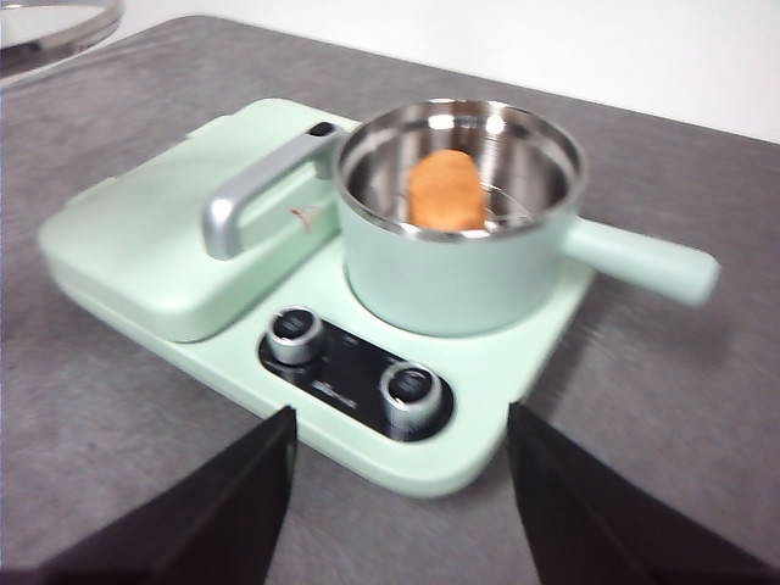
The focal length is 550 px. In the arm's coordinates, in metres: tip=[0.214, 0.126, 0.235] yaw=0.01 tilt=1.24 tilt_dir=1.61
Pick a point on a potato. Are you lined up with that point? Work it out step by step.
Potato: pixel (445, 190)
Going straight down, the gripper lands: below the image
Gap right in the image ≈ 0.022 m
Gap up in the image ≈ 0.215 m
Image right, in the arm's axes = (cos(yaw), sin(yaw)) = (cos(0.01), sin(0.01)) = (1.000, 0.010)
Image up, in the arm's axes = (-sin(yaw), cos(yaw)) = (-0.010, 1.000)
Move = gap right × image right + gap up × image up = 0.022 × (1.000, 0.010) + 0.215 × (-0.010, 1.000) = (0.020, 0.215) m
New position = tip + move = (0.214, 0.126) + (0.020, 0.215) = (0.234, 0.341) m
Distance to move = √(0.020² + 0.215²) = 0.216 m
Lined up (within 0.02 m)? 0.216 ≥ 0.02, so no
